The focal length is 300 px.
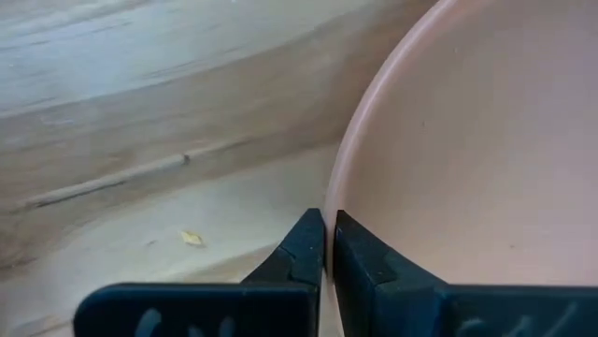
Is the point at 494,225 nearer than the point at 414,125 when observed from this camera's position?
No

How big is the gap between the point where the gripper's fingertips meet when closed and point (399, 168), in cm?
3.4

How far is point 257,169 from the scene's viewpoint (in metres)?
0.11

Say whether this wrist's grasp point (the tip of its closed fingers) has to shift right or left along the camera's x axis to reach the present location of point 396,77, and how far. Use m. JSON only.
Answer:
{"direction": "right", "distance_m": 0.021}

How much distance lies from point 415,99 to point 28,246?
0.476ft

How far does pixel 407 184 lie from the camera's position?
0.12 m

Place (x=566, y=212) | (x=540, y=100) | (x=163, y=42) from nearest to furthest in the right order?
(x=163, y=42) → (x=540, y=100) → (x=566, y=212)

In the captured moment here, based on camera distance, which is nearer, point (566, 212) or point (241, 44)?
point (241, 44)

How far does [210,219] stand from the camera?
4.51 inches

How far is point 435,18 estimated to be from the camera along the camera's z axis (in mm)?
96

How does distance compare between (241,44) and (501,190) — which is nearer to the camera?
(241,44)

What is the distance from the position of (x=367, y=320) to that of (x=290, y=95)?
2.89 inches

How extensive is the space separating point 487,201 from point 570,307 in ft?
0.35

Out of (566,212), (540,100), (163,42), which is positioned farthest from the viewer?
(566,212)

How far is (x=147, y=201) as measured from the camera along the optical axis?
108 mm

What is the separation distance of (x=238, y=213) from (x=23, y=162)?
0.232 ft

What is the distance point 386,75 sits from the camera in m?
0.10

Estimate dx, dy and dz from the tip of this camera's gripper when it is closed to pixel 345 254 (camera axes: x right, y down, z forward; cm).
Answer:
(0.1, 0.2, -3.1)

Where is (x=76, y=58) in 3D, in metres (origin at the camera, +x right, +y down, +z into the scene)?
(-0.067, -0.034, 0.090)

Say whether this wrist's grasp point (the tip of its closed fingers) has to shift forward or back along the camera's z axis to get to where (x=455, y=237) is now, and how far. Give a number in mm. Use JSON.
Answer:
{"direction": "forward", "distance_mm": 23}

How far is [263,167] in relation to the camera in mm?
112

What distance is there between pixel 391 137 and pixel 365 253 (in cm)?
5.1

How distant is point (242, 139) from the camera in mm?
107

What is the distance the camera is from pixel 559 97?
121 mm

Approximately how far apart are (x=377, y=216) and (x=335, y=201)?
0.02 m

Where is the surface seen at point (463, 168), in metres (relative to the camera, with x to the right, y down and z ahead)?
(0.067, -0.001, 0.124)

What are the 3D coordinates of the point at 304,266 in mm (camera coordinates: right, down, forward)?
(1, 20, 65)
